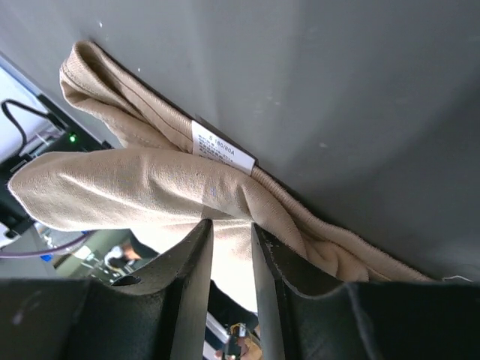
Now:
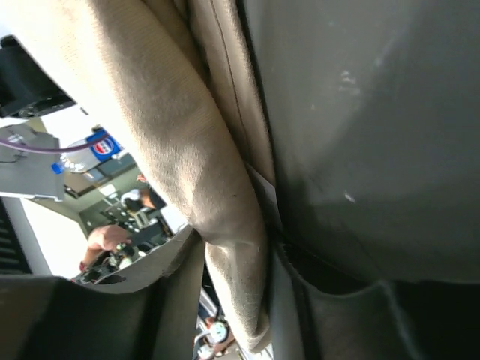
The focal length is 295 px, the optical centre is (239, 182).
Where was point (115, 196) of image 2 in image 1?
[92, 256]
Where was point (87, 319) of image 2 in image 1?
on the gripper
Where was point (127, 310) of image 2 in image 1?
on the gripper
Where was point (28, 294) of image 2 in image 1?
on the gripper
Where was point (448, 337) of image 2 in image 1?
on the gripper
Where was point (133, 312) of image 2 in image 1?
on the gripper
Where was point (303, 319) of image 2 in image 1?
on the gripper
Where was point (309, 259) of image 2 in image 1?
on the gripper
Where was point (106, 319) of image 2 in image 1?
on the gripper
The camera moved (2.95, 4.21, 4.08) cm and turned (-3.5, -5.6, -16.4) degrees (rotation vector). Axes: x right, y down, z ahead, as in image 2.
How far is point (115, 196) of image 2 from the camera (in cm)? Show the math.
Same point in image 1: (92, 256)
Lens distortion: small
Without the rotation = (92, 256) rotated by (3.5, 5.6, 16.4) degrees = (116, 197)
Disparity in x = 116 - 115 = 1 px, too small to triangulate
Estimated depth ≈ 392.2 cm
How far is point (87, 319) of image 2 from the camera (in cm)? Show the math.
Same point in image 1: it moves with the camera, so can't triangulate
Estimated depth ≈ 3.4 cm
